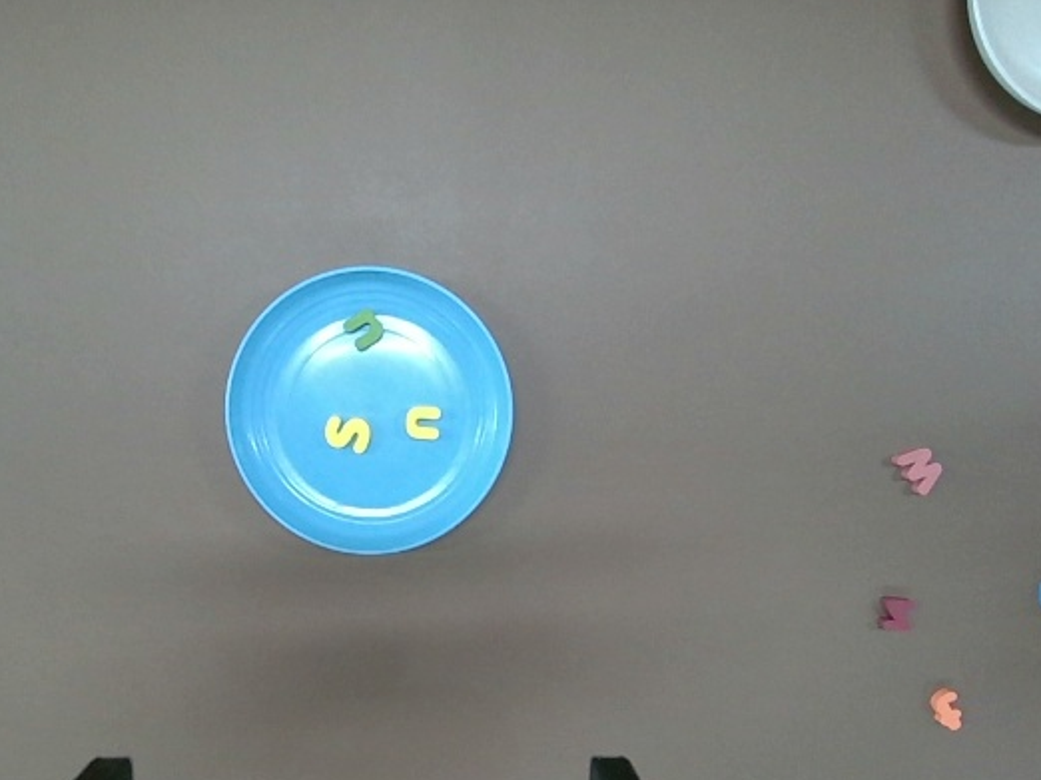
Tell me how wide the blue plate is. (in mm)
197 mm

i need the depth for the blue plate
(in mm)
547 mm

